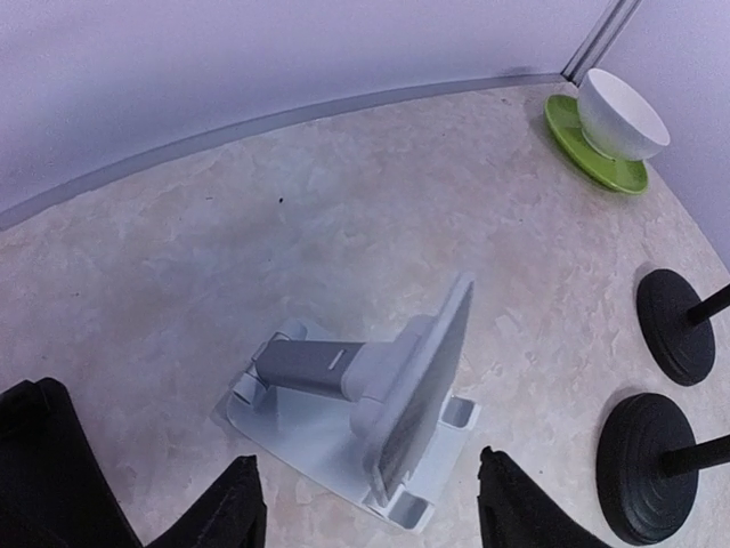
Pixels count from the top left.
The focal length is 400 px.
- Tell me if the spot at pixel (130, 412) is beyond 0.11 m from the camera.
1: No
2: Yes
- 2
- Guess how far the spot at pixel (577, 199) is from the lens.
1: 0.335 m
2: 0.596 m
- 1
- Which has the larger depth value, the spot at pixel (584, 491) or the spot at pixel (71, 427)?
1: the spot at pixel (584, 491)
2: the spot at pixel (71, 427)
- 1
